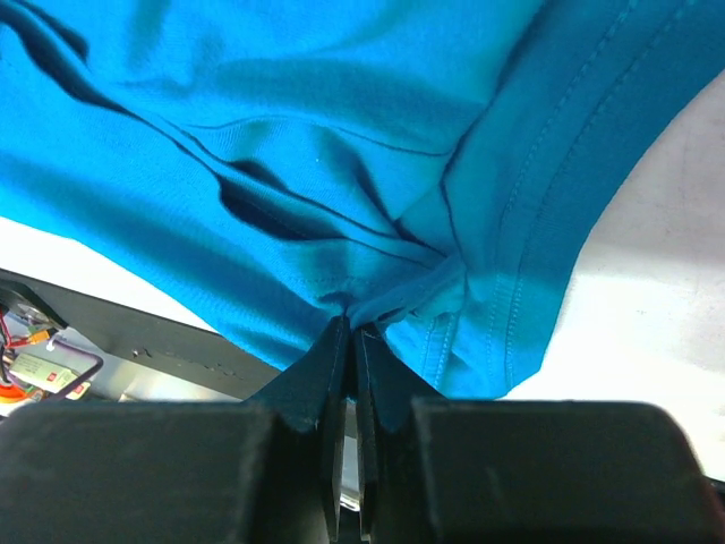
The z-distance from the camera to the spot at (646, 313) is 14cm.
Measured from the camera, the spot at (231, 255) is 17cm away.
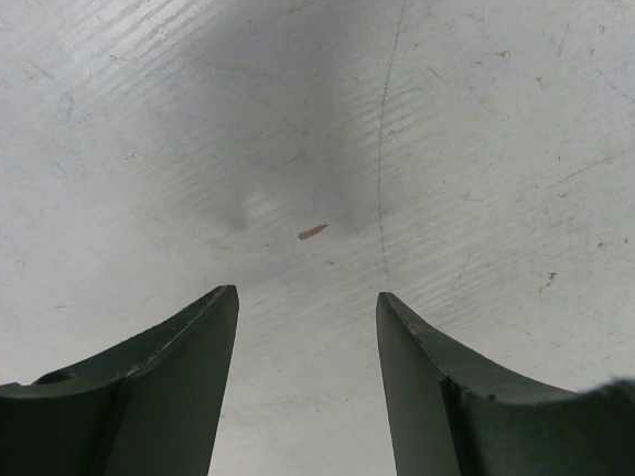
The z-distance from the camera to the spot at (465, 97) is 15cm.
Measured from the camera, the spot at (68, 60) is 13cm away.
